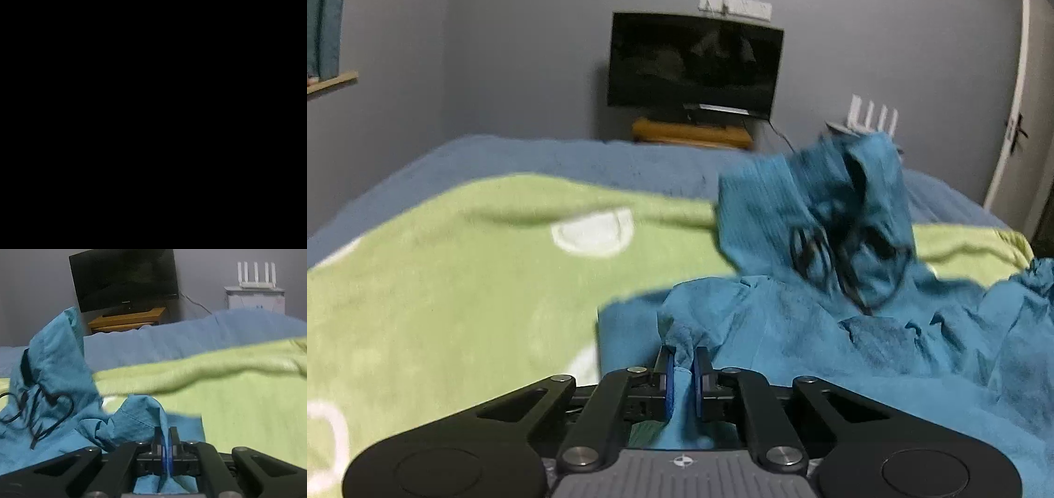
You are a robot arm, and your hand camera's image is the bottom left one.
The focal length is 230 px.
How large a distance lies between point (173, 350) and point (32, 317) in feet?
6.468

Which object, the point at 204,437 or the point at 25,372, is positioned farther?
the point at 25,372

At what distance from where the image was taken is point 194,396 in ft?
1.266

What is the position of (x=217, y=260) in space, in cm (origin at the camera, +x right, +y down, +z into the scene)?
(45.7, -82.3, 144.9)

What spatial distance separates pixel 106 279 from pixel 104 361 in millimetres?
1190

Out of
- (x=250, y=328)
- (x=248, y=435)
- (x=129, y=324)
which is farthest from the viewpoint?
(x=129, y=324)

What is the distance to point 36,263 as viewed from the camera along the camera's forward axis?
5.825ft

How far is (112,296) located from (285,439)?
62.71 inches

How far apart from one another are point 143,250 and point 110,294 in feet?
1.335

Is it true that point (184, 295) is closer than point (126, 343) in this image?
No

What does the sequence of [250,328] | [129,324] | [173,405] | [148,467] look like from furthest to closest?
[129,324]
[250,328]
[173,405]
[148,467]

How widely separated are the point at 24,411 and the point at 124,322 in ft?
3.734

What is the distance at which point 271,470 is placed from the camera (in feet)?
0.234

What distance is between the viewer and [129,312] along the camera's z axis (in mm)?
1638

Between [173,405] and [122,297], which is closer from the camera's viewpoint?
[173,405]

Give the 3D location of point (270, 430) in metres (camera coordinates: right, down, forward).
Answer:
(0.160, 0.078, 0.276)

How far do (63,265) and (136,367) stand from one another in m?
1.739

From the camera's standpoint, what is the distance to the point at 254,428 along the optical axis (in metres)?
0.292

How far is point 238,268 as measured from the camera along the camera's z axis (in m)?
1.431

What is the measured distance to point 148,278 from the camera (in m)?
1.507

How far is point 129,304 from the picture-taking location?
162.6cm

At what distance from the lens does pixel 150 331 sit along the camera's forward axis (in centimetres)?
76.1

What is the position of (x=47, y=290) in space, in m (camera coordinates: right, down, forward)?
(-1.003, -0.790, 1.866)
